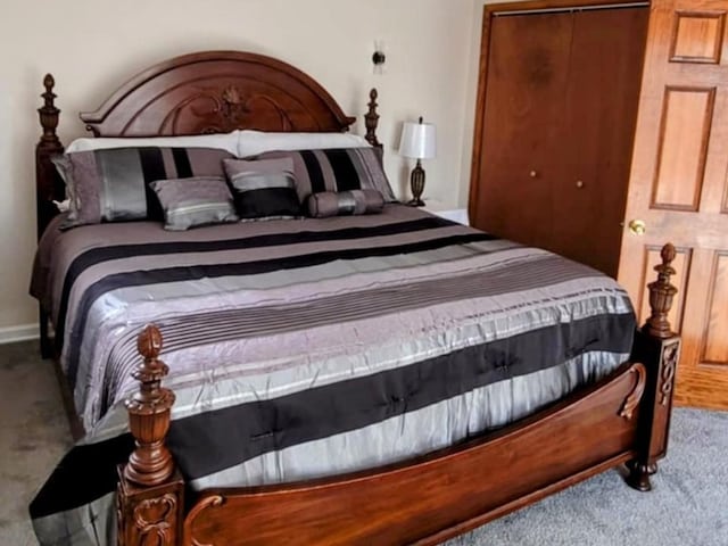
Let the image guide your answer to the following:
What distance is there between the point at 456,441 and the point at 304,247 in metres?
1.06

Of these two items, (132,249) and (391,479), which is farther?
(132,249)

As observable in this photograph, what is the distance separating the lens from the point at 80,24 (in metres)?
3.52

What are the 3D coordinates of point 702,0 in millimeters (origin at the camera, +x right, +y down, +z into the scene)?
(1348, -1085, 2895)

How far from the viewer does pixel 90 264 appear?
257 centimetres

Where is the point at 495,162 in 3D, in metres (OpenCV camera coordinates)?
(0.85, -0.72, 4.71)

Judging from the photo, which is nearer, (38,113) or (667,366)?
(667,366)

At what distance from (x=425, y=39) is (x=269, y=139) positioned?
144 cm

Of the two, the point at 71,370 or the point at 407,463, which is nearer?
the point at 407,463

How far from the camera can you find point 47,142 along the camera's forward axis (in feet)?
11.2

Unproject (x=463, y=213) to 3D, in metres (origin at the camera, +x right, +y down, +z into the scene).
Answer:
(0.63, -0.38, 4.61)

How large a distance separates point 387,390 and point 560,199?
278 cm

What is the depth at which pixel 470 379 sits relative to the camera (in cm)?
210

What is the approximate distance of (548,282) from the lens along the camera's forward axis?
248cm

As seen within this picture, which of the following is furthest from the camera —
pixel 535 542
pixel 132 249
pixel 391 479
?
pixel 132 249

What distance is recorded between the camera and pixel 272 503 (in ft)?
5.58

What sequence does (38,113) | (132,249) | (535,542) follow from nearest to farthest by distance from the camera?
(535,542) < (132,249) < (38,113)

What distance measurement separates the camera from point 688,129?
10.0 ft

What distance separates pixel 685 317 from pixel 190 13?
2.85 m

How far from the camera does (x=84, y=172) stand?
316cm

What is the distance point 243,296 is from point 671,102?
200 cm

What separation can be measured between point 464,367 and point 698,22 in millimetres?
1872

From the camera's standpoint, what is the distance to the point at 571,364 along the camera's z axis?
237 centimetres
